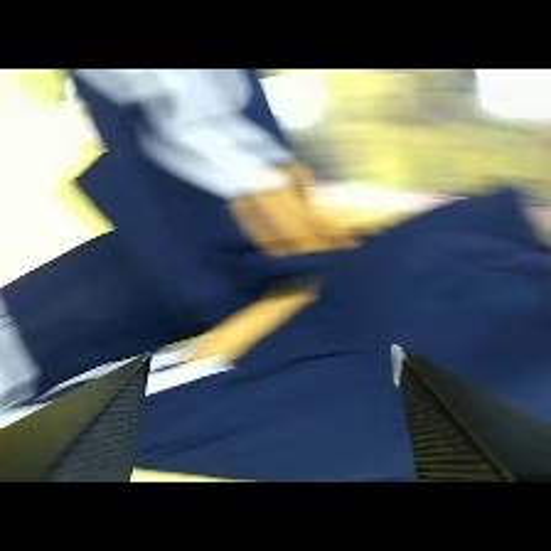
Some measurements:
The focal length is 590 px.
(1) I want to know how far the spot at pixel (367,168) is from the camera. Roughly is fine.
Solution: 0.39 m
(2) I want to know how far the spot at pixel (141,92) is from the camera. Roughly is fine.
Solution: 0.34 m
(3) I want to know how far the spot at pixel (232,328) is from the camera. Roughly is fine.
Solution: 0.36 m
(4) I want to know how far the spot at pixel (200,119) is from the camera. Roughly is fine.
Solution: 0.35 m
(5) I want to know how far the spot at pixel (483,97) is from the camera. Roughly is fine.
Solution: 0.42 m
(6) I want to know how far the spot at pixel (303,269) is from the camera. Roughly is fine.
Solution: 0.38 m
